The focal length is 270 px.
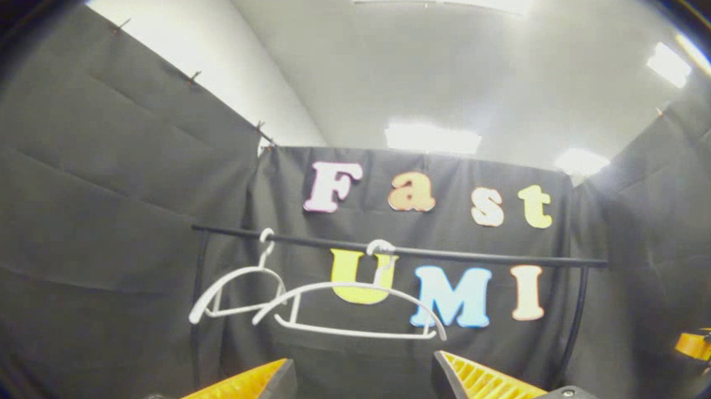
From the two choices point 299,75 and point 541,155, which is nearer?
point 299,75

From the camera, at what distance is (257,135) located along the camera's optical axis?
1738 mm

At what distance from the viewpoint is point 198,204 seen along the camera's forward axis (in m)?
1.176

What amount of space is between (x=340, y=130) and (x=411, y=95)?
4.638 ft

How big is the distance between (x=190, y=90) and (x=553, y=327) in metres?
2.430

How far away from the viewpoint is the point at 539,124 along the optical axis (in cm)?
287.6

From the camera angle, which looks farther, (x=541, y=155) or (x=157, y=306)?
(x=541, y=155)

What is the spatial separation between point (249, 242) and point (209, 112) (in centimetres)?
88.8

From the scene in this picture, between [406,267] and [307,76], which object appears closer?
[406,267]

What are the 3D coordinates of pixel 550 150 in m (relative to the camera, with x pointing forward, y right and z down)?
(3.369, 3.115, -0.987)

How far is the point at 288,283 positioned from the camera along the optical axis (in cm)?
126.7

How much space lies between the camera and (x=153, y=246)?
2.880 ft

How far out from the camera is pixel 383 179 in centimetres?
156.4

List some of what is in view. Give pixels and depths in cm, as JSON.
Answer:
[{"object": "dark rail", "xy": [489, 257], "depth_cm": 46.4}]

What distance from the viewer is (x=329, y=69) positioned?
2641 millimetres

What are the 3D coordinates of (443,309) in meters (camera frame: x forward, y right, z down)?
(1.117, 0.423, 0.590)

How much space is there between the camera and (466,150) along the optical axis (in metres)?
3.805

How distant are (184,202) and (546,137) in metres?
4.295
